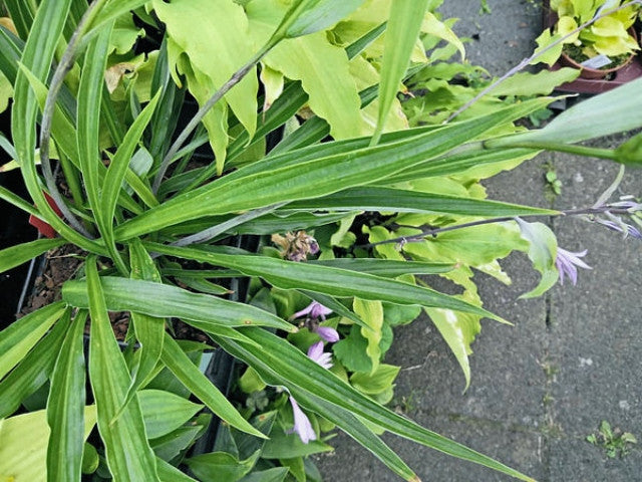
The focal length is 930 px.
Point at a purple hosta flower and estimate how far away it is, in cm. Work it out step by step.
Location: (302, 423)
Opposite edges: (290, 396), (309, 441)
Size in the image = √((309 − 290)² + (441 − 396)²) = 49 px
True size ≈ 4.1 cm
Distance from the camera = focal length × true size / size in the image = 930 × 4.1 / 49 = 77.8 cm
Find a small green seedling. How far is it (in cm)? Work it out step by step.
Location: (612, 440)
Opposite edges: (589, 435), (636, 443)
Size in the image = √((636 − 589)² + (443 − 435)²) = 48 px
True size ≈ 5.2 cm
Distance from the camera = focal length × true size / size in the image = 930 × 5.2 / 48 = 100.8 cm
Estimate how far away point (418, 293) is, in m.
0.622
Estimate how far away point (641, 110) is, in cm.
46.2
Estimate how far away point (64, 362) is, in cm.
61.3
